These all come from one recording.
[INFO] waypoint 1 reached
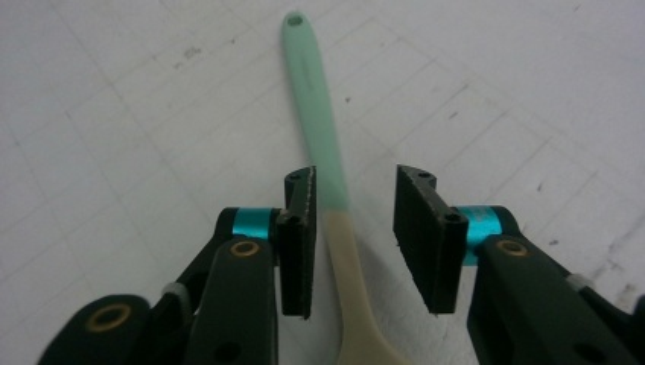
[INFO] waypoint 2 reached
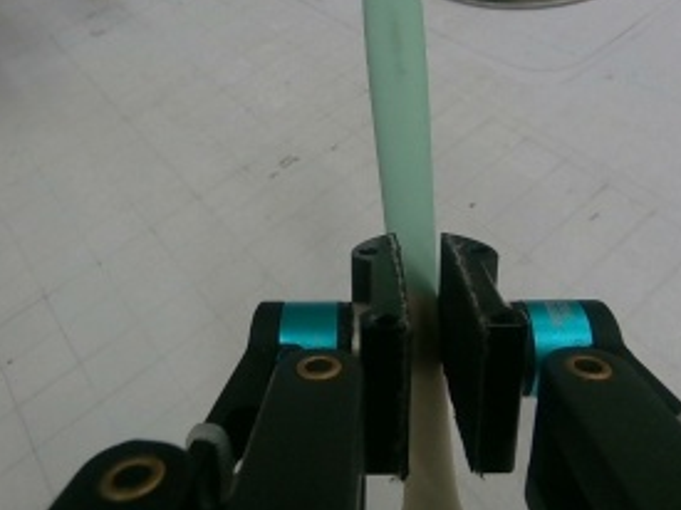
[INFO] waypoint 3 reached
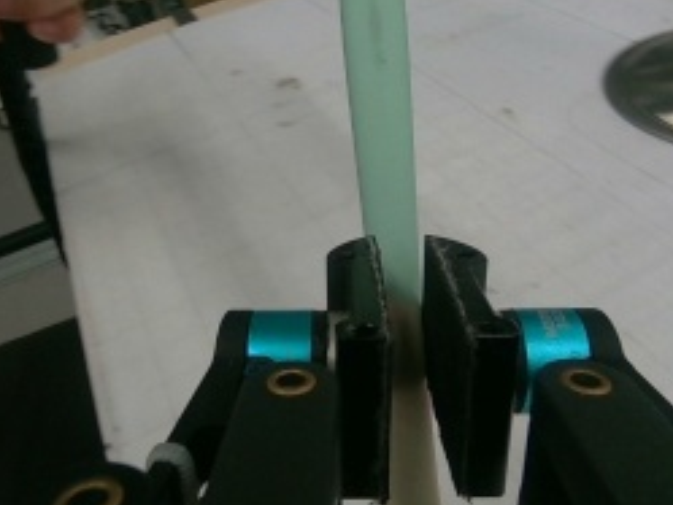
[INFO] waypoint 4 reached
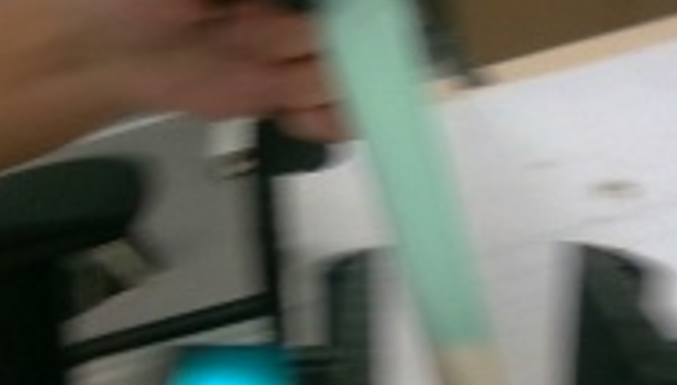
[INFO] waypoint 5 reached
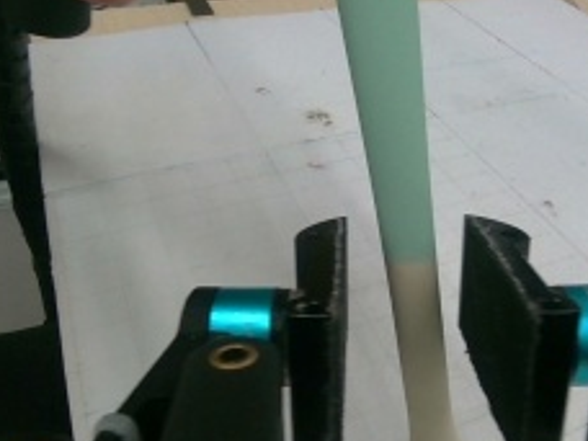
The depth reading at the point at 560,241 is 28.6cm.
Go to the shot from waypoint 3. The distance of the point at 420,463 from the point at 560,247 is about 19.0cm.
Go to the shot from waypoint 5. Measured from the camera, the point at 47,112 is 37.4cm away.
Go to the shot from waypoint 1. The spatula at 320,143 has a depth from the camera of 13.4cm.
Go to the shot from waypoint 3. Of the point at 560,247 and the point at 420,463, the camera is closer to the point at 420,463.
